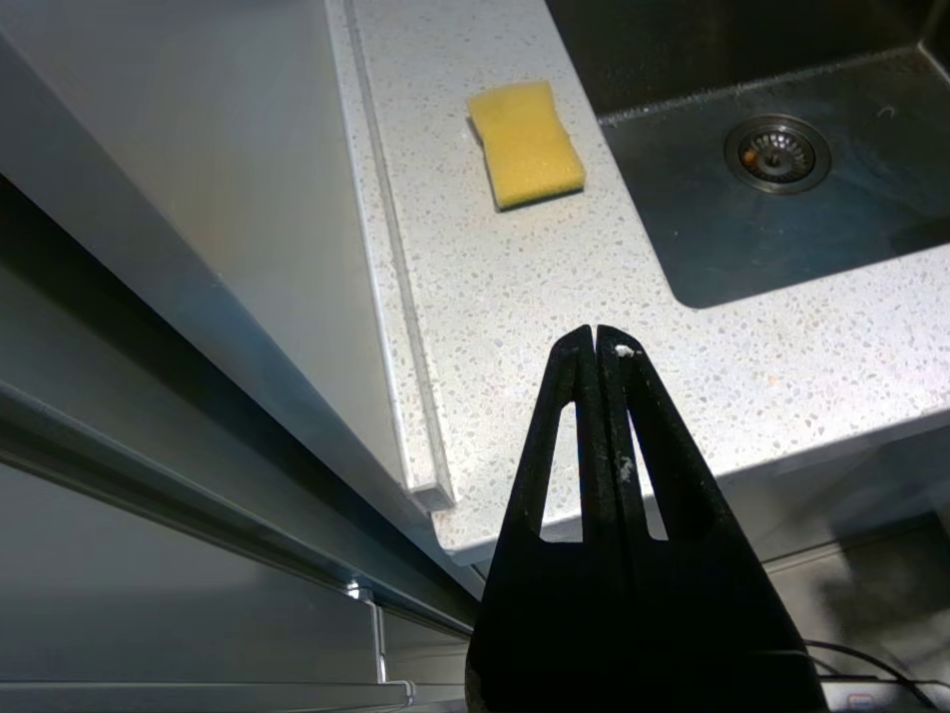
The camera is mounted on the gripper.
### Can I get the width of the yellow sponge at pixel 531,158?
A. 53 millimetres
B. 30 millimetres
A.

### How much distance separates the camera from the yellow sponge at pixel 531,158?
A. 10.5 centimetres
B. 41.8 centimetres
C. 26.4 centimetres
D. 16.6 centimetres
B.

